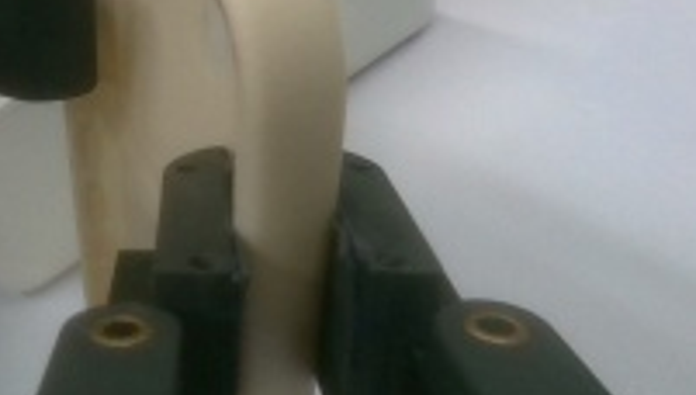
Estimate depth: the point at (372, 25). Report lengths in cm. 37.6
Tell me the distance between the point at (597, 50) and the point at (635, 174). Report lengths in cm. 8.1
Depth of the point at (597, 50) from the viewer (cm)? 36.3
